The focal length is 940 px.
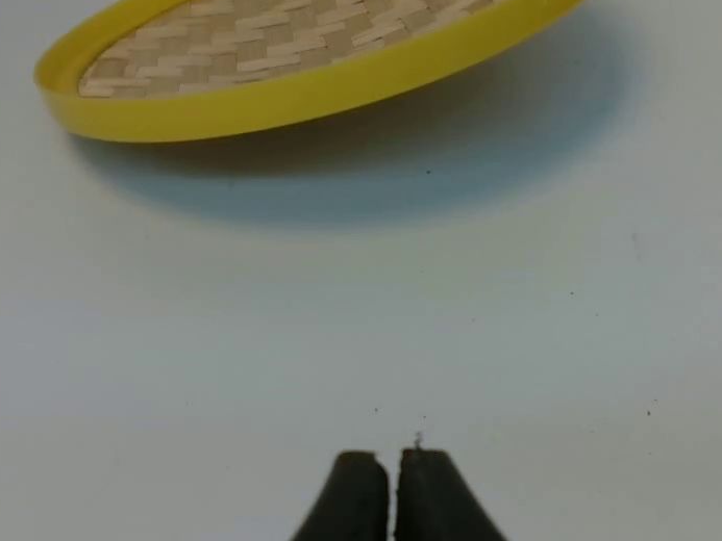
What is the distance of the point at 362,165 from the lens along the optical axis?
1.261ft

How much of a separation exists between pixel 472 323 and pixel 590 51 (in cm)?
19.1

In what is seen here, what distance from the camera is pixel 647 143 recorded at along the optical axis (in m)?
0.392

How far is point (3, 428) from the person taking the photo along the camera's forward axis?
29.0 centimetres

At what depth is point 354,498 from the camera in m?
0.099

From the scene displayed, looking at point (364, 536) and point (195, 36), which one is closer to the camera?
point (364, 536)

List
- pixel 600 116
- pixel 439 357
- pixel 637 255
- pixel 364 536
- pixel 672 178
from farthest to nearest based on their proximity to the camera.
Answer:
pixel 600 116 → pixel 672 178 → pixel 637 255 → pixel 439 357 → pixel 364 536

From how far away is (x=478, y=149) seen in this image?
391 mm

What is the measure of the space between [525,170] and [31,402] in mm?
206

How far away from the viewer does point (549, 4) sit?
316 millimetres

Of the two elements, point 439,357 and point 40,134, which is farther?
point 40,134

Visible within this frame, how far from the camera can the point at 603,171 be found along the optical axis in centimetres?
37.8

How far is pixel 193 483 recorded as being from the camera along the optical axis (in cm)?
27.3

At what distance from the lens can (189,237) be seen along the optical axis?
1.164 ft

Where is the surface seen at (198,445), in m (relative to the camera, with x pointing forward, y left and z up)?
(0.283, 0.049, -0.053)

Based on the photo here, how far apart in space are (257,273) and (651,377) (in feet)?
0.459

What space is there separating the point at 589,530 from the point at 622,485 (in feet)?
0.062

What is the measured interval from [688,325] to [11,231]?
0.248m

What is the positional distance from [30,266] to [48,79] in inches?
3.38

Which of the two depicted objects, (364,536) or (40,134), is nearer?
(364,536)

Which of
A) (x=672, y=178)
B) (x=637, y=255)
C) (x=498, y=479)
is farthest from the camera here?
(x=672, y=178)

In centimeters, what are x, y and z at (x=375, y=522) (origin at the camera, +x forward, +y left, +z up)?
(9.4, -0.1, -2.5)

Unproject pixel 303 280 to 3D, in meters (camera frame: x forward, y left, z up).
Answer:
(0.335, 0.020, -0.004)
